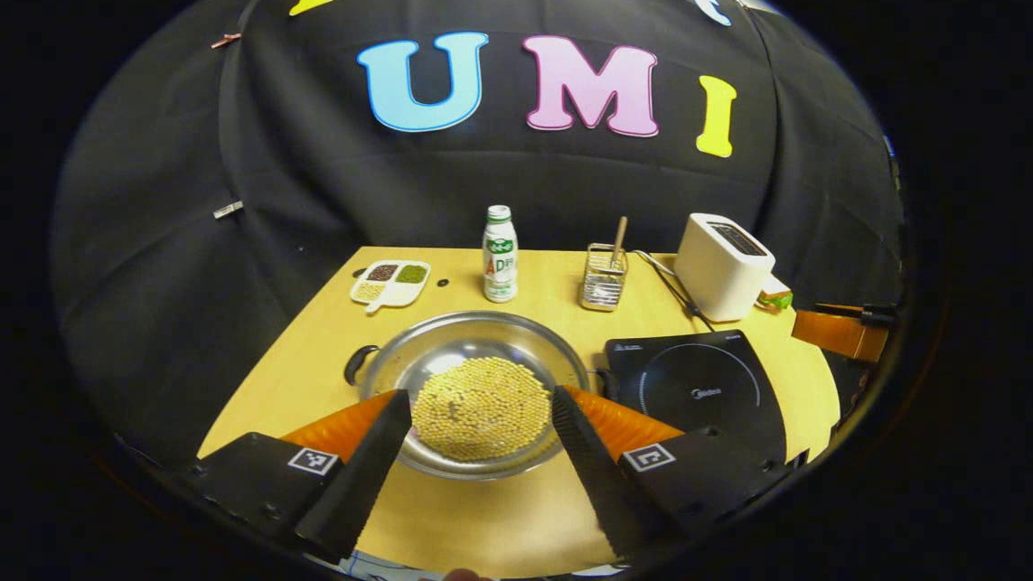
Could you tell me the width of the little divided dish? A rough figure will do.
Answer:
18 centimetres
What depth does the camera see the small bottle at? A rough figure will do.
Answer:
49 centimetres
